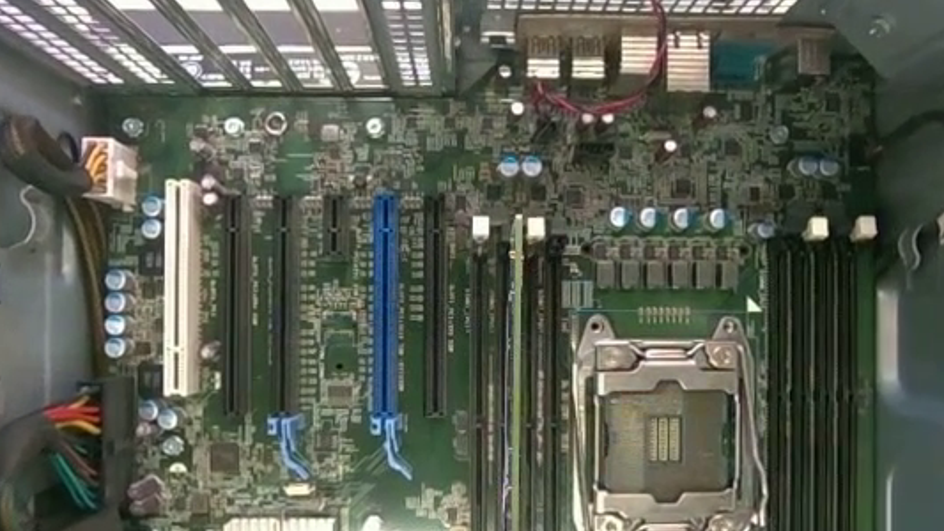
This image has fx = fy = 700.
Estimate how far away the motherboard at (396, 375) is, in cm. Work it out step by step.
Actual size ≈ 30.8 cm
Opposite edges: (136, 376), (872, 375)
Size in the image = sqrt((872 - 136)^2 + (376 - 375)^2) = 736 px
Depth = focal length * actual size / size in the image = 700 * 30.8 / 736 = 29.3 cm
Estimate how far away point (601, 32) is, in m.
0.27
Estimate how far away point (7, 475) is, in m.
0.22
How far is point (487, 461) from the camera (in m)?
0.29
